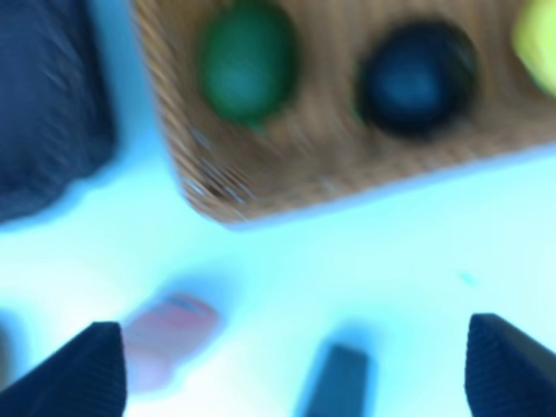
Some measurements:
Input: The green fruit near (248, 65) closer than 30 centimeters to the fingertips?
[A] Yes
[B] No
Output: A
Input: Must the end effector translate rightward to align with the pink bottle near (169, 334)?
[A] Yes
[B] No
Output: B
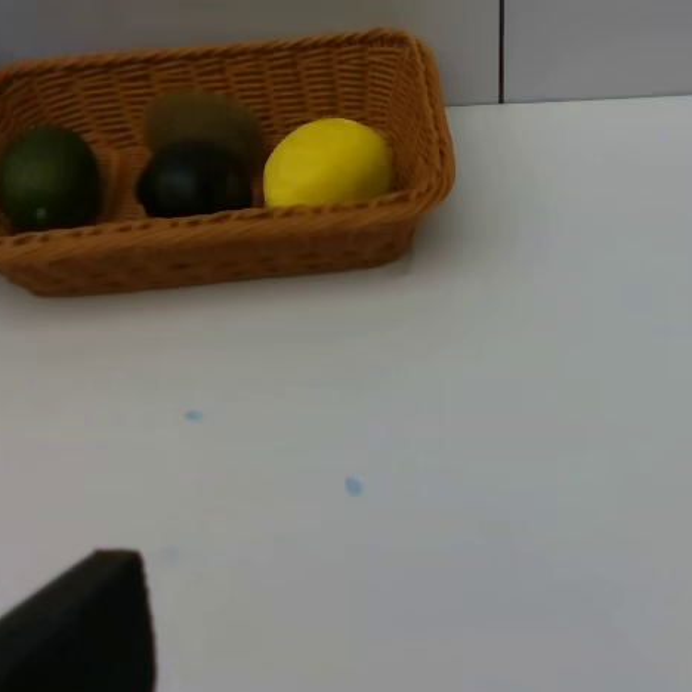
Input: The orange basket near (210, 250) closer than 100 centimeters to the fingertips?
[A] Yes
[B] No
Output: A
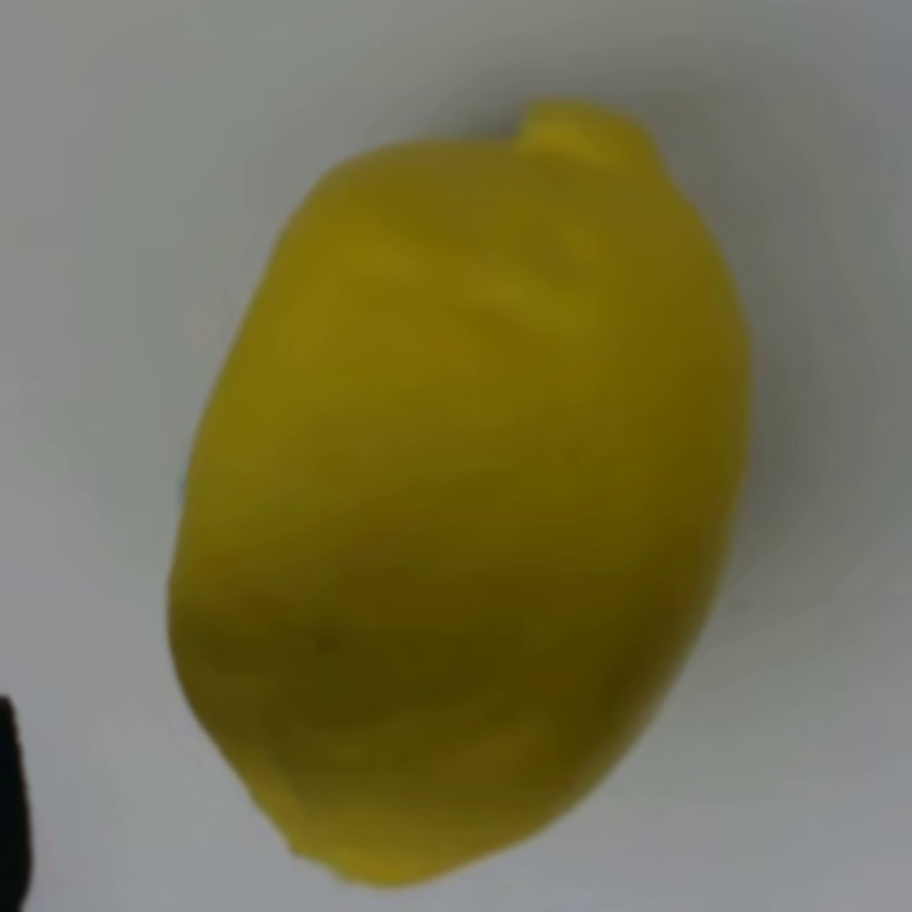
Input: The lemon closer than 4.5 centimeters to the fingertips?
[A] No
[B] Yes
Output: B
